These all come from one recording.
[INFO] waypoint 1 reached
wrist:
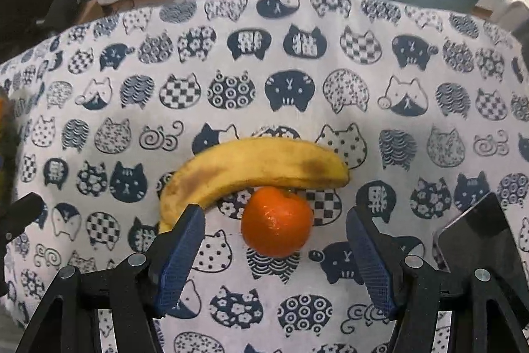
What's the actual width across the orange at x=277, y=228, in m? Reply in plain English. Approximately 0.04 metres.
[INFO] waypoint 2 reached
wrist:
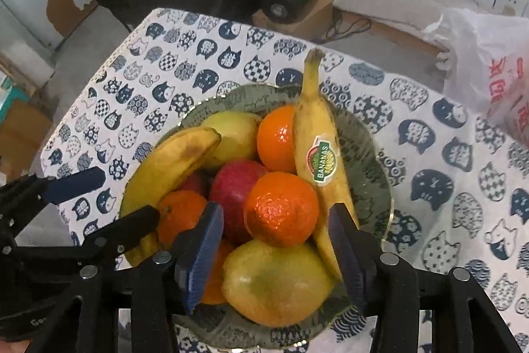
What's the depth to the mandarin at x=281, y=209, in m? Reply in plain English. 0.14 metres.
